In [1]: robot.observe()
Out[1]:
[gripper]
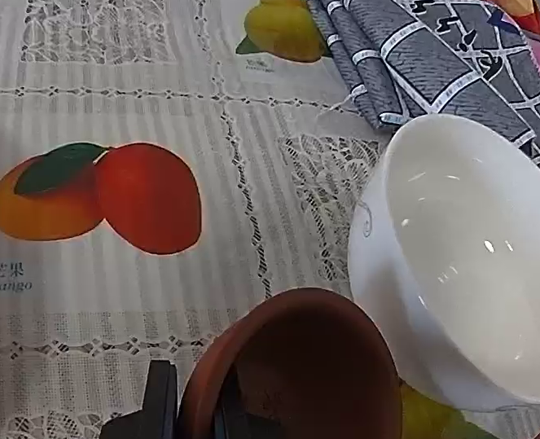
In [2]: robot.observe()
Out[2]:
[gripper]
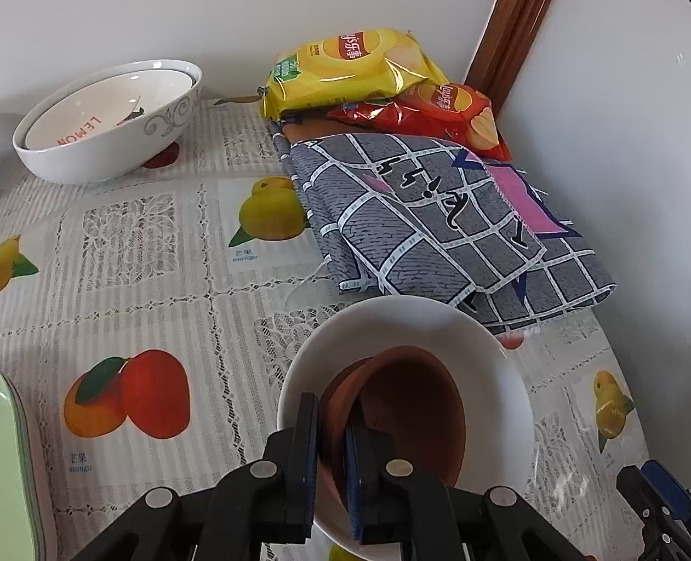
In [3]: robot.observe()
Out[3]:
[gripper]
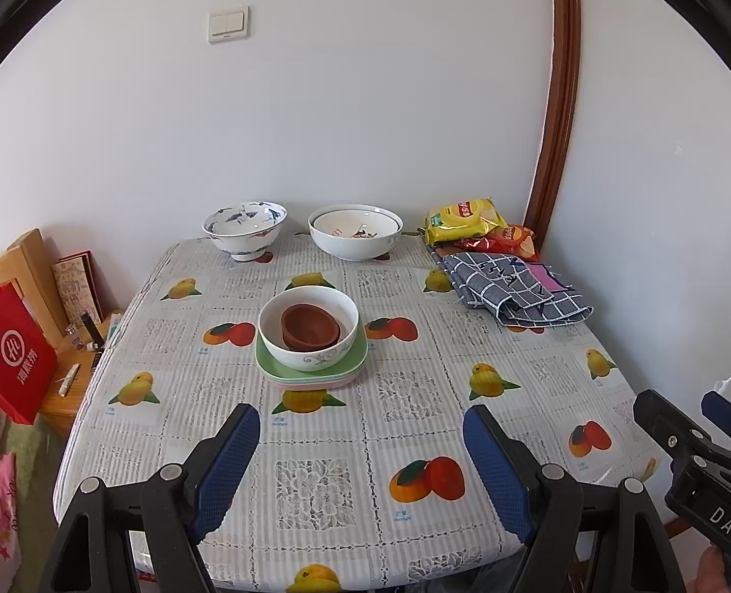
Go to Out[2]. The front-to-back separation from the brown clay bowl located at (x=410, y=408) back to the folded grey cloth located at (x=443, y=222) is 122 mm.
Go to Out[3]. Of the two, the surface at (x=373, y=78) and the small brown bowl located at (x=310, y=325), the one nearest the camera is the small brown bowl located at (x=310, y=325).
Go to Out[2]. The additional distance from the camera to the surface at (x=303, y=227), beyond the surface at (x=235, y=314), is 58 mm.
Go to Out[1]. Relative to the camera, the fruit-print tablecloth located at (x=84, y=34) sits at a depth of 237 mm.
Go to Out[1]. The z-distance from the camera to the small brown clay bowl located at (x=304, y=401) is 134 mm.
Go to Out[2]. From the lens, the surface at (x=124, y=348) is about 169 mm away.
